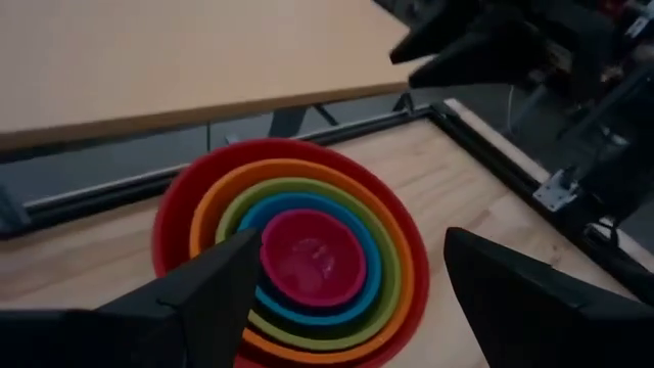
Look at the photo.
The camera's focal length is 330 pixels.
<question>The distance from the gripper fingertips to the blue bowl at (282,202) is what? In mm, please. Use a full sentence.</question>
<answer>Measured from the fingertips, the blue bowl at (282,202) is 275 millimetres away.</answer>
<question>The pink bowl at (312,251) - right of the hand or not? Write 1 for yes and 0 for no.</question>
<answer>0</answer>
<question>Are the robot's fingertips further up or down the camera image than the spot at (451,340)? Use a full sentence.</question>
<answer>The robot's fingertips are further up in the camera image.</answer>
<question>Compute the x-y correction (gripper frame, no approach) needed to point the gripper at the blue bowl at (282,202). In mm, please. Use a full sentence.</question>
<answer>To center the blue bowl at (282,202) on the tool axis, the gripper moves 64 millimetres to the left and 91 millimetres down.</answer>
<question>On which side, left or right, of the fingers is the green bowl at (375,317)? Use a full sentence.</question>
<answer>The green bowl at (375,317) is positioned to the gripper's right.</answer>
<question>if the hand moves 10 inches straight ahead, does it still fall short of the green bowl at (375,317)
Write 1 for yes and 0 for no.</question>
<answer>0</answer>
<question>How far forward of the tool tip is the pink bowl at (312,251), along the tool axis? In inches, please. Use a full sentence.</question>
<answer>Ignoring sideways offset, the pink bowl at (312,251) is ahead of the fingertips along the gripper's pointing direction by 9.2 inches.</answer>
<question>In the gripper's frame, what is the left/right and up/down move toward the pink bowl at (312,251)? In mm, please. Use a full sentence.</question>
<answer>To line the gripper up with the pink bowl at (312,251) in its own frame, it should move 31 millimetres to the left and 144 millimetres down.</answer>
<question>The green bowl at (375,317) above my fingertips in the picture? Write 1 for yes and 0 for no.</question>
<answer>0.</answer>
